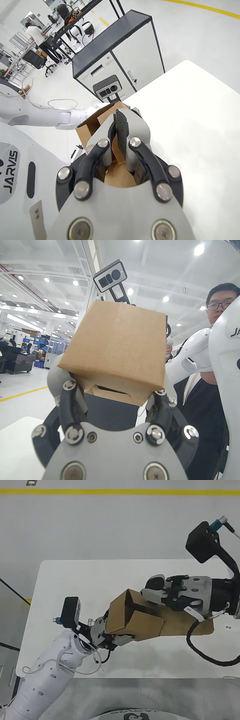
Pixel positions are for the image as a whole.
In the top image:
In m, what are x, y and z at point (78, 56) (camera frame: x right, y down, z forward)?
(-0.399, -0.606, 1.030)

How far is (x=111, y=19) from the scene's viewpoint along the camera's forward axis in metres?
3.164

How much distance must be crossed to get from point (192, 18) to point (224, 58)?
1.273 metres

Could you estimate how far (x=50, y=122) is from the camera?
446 mm

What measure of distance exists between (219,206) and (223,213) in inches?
1.08

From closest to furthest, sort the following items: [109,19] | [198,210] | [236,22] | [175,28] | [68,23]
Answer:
[198,210] → [68,23] → [236,22] → [175,28] → [109,19]

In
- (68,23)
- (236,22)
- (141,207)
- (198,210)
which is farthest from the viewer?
(236,22)

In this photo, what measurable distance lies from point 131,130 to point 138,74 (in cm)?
109.1

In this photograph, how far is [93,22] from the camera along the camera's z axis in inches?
144.65

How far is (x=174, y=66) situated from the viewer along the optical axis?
61.14 inches

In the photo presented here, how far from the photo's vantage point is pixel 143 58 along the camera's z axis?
94.7 centimetres

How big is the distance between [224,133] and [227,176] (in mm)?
178

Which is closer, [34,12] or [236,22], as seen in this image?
[236,22]

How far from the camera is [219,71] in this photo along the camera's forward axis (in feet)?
3.907

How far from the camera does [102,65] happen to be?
0.889m

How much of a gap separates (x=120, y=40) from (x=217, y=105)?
77.3cm

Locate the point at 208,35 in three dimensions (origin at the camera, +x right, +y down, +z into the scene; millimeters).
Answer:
(1368, -1324, 1461)

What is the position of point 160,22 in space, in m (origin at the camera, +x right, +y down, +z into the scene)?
(0.880, -2.169, 2.195)

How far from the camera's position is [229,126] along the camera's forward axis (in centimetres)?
44.0

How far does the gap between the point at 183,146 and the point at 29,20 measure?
6818 millimetres

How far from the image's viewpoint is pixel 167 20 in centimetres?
209.7

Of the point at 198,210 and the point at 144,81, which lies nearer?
the point at 198,210

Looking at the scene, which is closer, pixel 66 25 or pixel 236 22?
pixel 66 25
